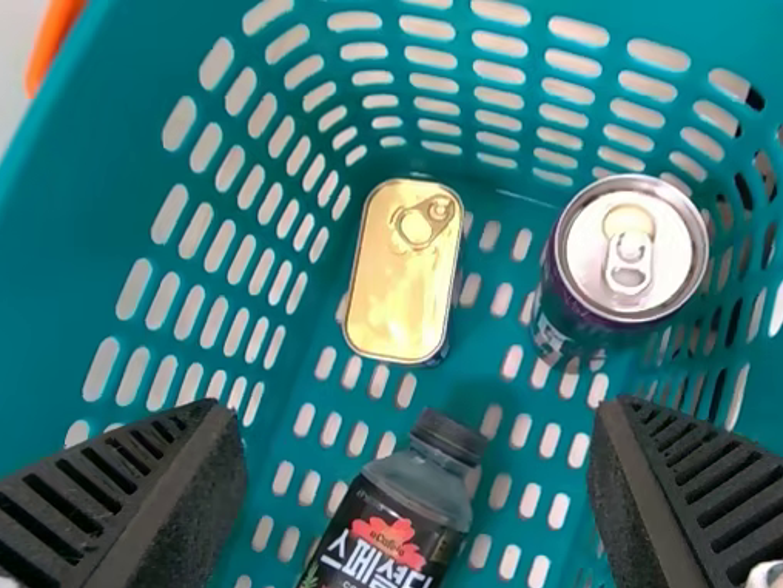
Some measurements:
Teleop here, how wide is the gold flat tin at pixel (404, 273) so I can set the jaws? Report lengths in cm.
approx. 5.6 centimetres

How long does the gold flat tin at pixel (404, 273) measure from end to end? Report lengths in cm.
approx. 10.2 centimetres

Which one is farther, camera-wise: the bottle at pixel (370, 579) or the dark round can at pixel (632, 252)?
the bottle

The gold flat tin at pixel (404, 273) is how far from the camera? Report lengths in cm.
approx. 32.6 centimetres

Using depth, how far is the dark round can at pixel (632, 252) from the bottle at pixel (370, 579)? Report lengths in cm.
approx. 19.0 centimetres

